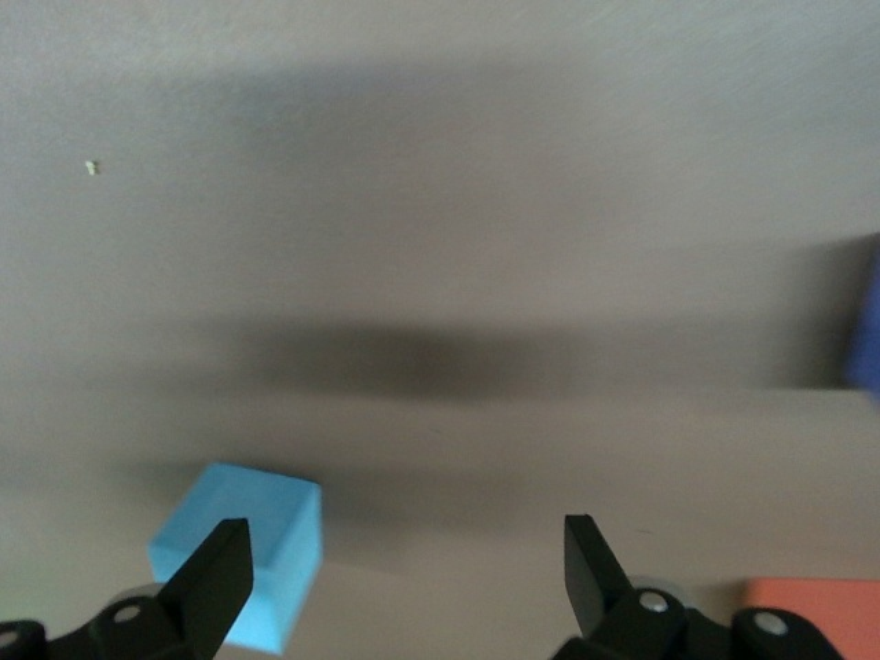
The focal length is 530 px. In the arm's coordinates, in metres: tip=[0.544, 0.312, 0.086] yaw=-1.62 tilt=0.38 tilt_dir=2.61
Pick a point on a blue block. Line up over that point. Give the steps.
Blue block: at (279, 505)
Going straight down, the gripper lands at: (453, 377)
Error right in the image ≈ -0.084 m
Error up in the image ≈ -0.067 m
Image right, in the arm's axes = (cos(yaw), sin(yaw)) = (cos(-1.62), sin(-1.62)) = (-0.049, -0.999)
Image up, in the arm's axes = (-sin(yaw), cos(yaw)) = (0.999, -0.049)
Move = error right * image right + error up * image up = -0.084 * (-0.049, -0.999) + (-0.067) * (0.999, -0.049) = (-0.063, 0.087) m
New position = tip + move = (0.544, 0.312) + (-0.063, 0.087) = (0.481, 0.399) m
Distance to move = sqrt((-0.063)^2 + 0.087^2) = 0.107 m
Already lined up (within 0.02 m)? 0.107 >= 0.02, so no
